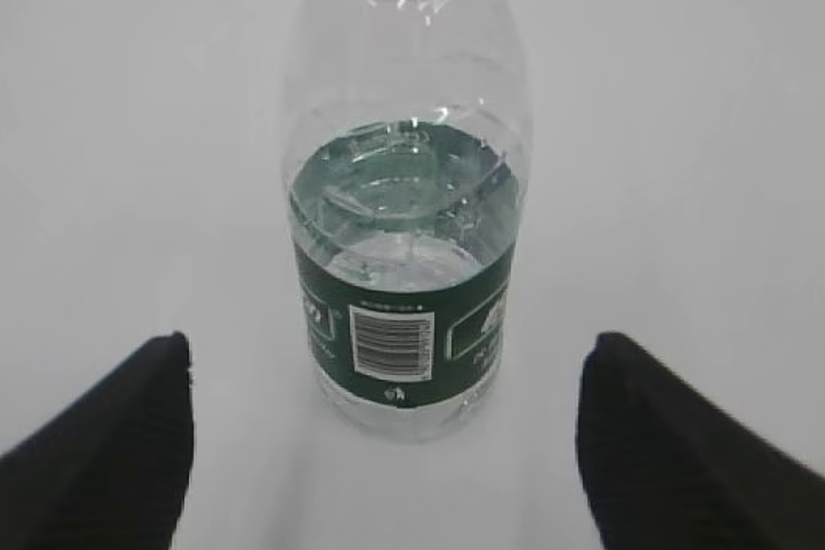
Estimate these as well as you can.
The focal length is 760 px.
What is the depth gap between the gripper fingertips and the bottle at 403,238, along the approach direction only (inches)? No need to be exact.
2
